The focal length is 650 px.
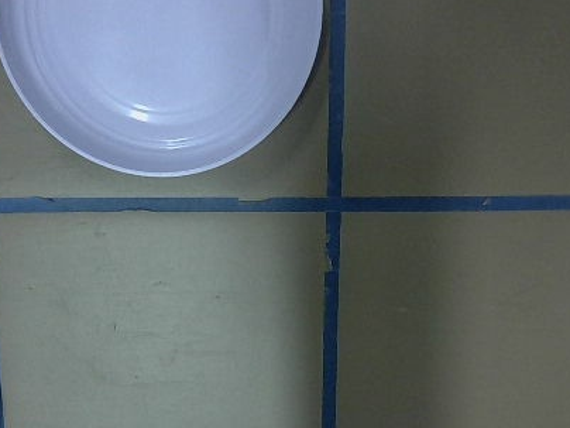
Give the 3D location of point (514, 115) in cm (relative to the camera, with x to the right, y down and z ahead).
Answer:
(14.9, -6.4, 44.1)

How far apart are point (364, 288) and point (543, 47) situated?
0.193 m

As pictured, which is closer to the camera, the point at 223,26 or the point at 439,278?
the point at 223,26

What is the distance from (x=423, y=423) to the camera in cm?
47.1

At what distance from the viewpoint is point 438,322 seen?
1.509 feet

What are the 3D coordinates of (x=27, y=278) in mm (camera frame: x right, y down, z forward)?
(-179, 45, 446)

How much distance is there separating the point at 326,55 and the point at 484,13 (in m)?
0.103

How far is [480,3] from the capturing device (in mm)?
430

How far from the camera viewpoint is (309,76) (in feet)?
1.417

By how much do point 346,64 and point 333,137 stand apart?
4.7 centimetres

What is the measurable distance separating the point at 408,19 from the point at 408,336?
0.212 metres

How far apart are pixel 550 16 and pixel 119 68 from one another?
0.276 metres

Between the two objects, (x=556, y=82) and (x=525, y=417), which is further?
(x=525, y=417)

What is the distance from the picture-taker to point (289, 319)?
457 millimetres

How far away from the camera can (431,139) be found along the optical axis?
0.442 metres

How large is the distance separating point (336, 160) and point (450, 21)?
0.367ft

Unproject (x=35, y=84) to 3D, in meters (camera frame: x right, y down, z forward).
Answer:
(-0.157, -0.082, 0.411)

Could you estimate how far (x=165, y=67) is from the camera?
424 millimetres

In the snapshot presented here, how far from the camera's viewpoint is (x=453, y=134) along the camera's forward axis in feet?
1.449

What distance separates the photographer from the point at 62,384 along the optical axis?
1.502 feet

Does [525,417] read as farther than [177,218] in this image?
Yes
